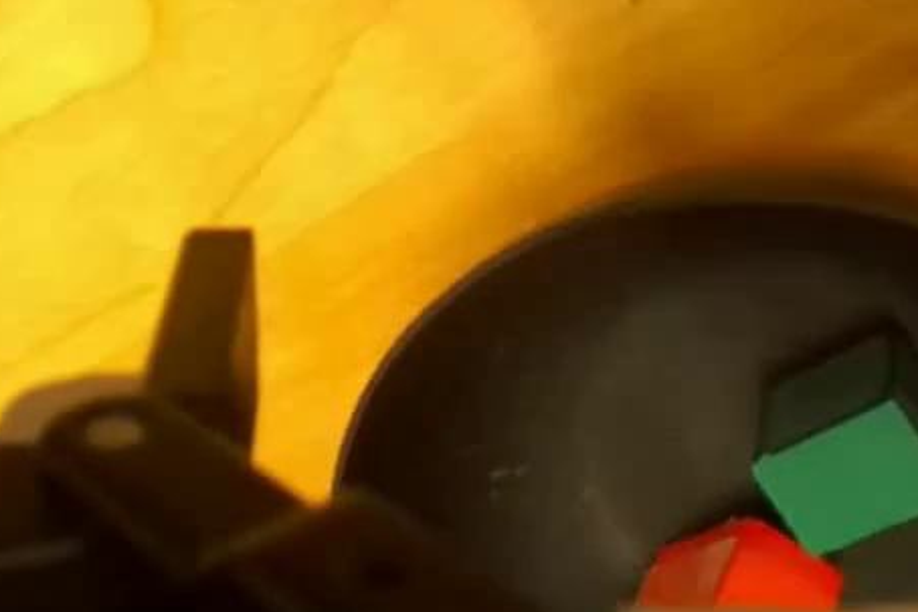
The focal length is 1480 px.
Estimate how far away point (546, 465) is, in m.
0.330
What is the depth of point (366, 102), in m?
0.331
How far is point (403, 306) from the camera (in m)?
0.346
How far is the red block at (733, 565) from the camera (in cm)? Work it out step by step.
Physical size ≈ 4.0 cm
Endpoints: (652, 565), (832, 565)
Apparent size = 832 − 652 = 180 px
Distance from the camera = focal length × physical size ÷ apparent size = 1480 × 4.0 ÷ 180 = 32.9 cm
